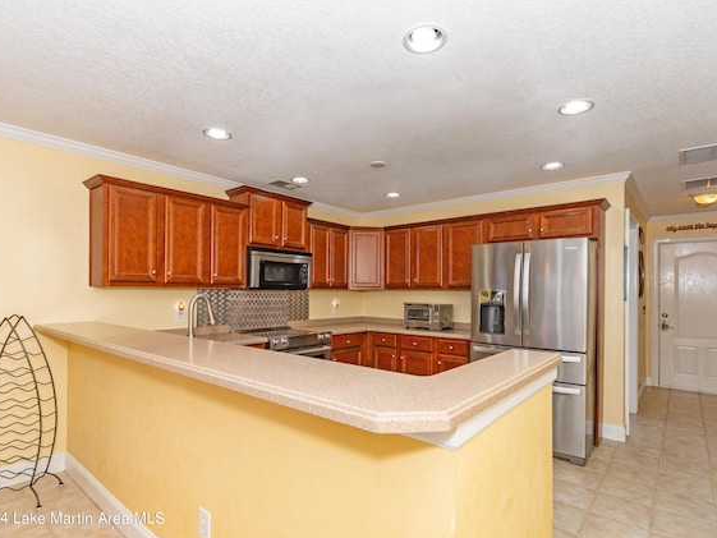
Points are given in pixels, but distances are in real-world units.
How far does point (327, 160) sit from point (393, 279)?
6.92 ft

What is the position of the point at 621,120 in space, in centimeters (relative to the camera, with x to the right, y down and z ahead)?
(161, -91, 249)

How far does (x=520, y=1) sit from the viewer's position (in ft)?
4.88

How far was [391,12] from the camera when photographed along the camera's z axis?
1.56 m

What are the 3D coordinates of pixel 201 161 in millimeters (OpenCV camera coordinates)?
(-1298, -888, 3463)

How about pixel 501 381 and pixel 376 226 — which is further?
pixel 376 226

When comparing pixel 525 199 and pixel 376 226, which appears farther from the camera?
pixel 376 226

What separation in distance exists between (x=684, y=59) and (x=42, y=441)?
449 centimetres

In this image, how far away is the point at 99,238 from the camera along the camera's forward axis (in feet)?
10.3

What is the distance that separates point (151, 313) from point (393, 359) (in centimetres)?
249

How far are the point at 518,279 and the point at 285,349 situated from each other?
7.26 ft

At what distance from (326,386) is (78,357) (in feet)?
8.56

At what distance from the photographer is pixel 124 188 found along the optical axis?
10.2ft

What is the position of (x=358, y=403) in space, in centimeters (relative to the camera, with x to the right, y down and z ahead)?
(0, 33, 101)

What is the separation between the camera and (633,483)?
2.86 metres

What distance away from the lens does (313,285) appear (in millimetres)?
4716

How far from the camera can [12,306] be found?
2898 mm

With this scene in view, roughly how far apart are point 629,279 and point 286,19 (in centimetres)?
400

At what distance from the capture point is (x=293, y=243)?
4304 mm

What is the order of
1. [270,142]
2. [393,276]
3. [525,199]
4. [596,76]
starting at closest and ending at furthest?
1. [596,76]
2. [270,142]
3. [525,199]
4. [393,276]

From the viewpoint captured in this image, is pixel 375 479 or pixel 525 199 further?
pixel 525 199

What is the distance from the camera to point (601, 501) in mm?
2627

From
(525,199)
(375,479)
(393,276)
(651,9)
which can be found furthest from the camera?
(393,276)
